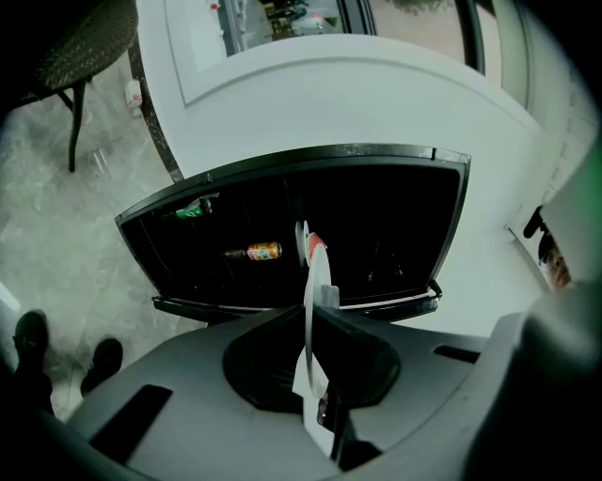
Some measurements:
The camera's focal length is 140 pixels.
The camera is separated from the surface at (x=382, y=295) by 329 millimeters.
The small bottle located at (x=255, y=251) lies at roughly 470 millimeters from the camera.
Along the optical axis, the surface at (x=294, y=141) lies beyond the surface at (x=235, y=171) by 241 millimeters.
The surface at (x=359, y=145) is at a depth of 177 millimeters.
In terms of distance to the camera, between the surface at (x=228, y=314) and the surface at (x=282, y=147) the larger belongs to the surface at (x=282, y=147).
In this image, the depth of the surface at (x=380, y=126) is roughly 390 millimeters.
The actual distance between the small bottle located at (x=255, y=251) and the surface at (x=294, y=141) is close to 411 millimeters.
